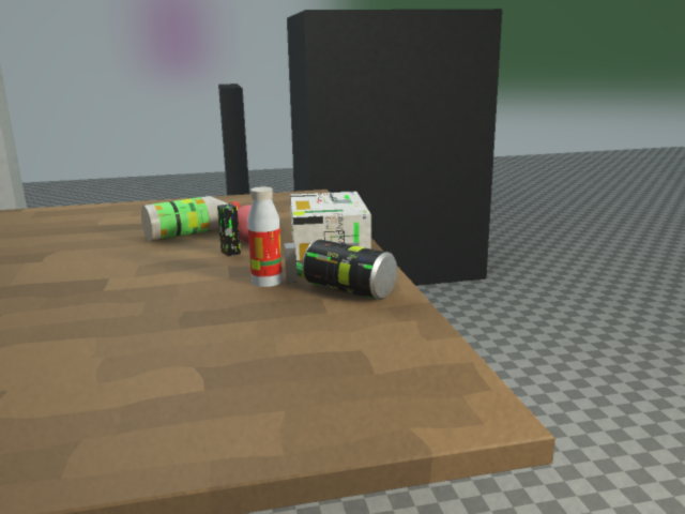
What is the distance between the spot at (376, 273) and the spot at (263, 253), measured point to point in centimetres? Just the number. 17.5
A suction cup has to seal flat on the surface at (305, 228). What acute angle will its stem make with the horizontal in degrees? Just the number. 0
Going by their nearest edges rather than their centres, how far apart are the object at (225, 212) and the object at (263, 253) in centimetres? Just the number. 12.1
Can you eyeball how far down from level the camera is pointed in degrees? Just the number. 18
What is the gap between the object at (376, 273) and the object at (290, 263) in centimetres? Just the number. 2.2
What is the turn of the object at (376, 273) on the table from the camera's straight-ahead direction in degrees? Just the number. 54
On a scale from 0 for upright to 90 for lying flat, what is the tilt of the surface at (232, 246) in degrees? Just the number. 1
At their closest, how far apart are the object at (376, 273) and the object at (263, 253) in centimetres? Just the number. 4.2
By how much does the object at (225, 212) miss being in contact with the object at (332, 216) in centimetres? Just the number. 9.0
